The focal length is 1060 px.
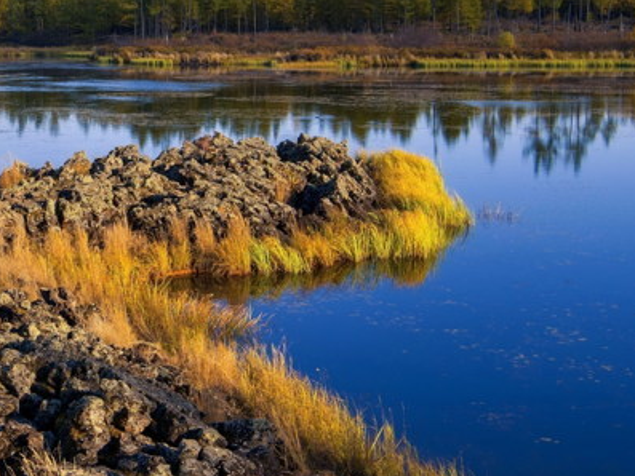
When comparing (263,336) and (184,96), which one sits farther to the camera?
(184,96)

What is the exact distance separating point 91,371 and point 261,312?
5382 millimetres

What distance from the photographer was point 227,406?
8399mm

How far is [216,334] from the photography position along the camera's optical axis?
1117 centimetres

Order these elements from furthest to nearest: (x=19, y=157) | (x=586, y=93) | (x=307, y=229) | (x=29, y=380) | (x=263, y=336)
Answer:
1. (x=586, y=93)
2. (x=19, y=157)
3. (x=307, y=229)
4. (x=263, y=336)
5. (x=29, y=380)

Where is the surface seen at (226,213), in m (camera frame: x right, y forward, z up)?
(-1.33, 15.46, 0.36)

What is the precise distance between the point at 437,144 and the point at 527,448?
2012cm

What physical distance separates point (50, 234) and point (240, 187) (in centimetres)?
400

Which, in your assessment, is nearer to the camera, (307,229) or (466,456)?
(466,456)

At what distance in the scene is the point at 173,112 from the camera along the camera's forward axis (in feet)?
117

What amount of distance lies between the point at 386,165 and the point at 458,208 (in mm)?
1639

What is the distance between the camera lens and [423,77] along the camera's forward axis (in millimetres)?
58126

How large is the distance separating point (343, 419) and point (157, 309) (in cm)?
371

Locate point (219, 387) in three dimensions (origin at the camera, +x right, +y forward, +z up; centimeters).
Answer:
(-81, 883, -122)

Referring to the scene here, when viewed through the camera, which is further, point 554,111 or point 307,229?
point 554,111

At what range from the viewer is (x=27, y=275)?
11.6 metres

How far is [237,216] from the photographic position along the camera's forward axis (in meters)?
15.2

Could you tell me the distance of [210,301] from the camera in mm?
12181

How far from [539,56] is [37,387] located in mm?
71056

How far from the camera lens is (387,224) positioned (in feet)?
54.0

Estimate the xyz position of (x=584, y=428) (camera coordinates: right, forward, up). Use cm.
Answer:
(209, 926, -151)

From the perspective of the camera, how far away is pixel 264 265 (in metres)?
14.6

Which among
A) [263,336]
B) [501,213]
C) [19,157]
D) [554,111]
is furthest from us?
[554,111]
